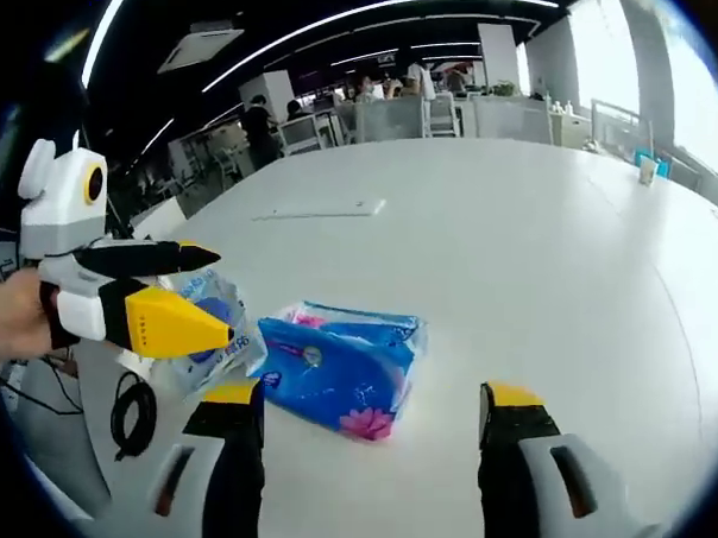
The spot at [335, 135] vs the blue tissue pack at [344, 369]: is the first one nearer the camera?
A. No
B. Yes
A.
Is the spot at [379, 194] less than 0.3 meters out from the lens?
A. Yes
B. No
B.
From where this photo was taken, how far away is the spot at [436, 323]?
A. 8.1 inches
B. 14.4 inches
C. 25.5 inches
A.
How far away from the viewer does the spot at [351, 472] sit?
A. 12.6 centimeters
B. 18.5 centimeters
A.
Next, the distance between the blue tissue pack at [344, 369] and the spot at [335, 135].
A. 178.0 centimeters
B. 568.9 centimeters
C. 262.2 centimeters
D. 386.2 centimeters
D.
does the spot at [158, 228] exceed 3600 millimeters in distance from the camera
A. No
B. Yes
A.
